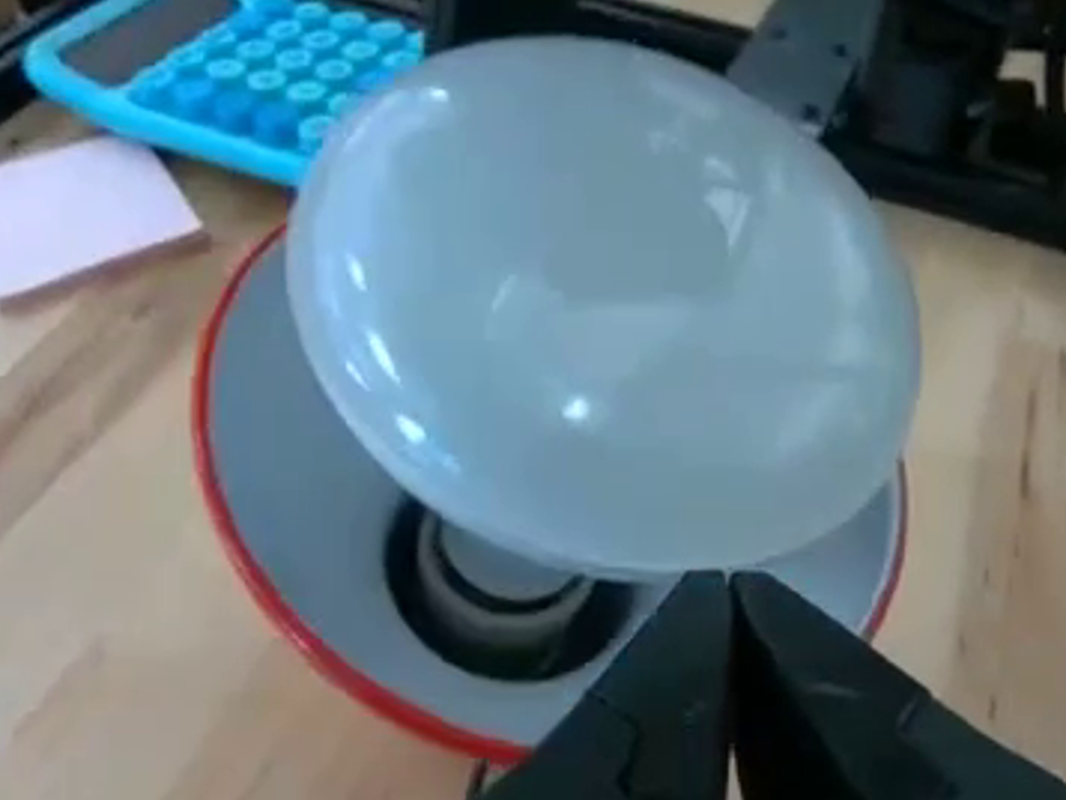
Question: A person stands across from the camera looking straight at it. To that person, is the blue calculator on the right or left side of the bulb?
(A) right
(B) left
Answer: (A)

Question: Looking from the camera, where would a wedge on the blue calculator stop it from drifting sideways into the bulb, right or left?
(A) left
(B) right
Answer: (B)

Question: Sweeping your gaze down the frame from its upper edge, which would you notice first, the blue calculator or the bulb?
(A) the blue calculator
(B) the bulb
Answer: (A)

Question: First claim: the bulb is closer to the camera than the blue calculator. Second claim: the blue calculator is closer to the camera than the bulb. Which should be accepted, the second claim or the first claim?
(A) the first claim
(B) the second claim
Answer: (A)

